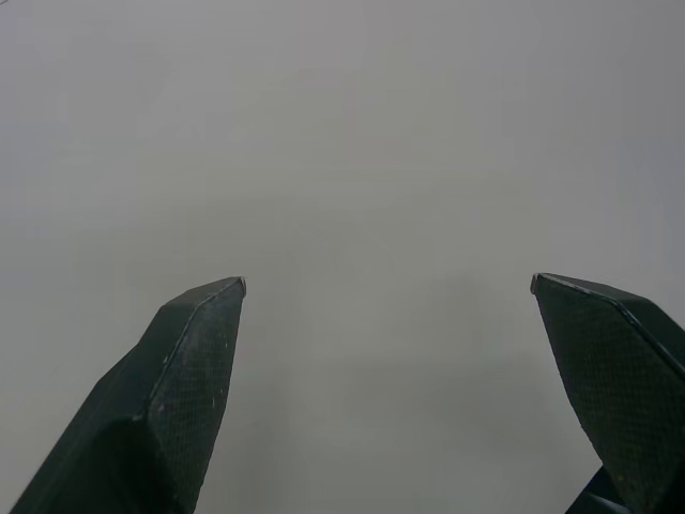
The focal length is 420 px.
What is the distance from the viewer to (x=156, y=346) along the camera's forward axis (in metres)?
0.06

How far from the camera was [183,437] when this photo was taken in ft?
0.21

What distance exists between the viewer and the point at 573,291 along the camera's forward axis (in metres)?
0.08

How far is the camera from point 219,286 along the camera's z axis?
0.291ft

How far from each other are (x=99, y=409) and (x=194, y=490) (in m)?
0.02

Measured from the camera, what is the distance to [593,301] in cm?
7.6

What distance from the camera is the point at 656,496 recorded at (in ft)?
0.20

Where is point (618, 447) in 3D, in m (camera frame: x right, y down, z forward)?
(0.046, 0.031, 0.069)

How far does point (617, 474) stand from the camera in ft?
0.23

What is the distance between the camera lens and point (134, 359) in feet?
0.20

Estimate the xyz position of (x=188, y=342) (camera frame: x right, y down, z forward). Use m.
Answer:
(-0.024, 0.013, 0.067)

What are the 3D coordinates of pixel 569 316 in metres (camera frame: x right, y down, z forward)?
(0.046, 0.012, 0.084)

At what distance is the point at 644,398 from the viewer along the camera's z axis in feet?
0.21
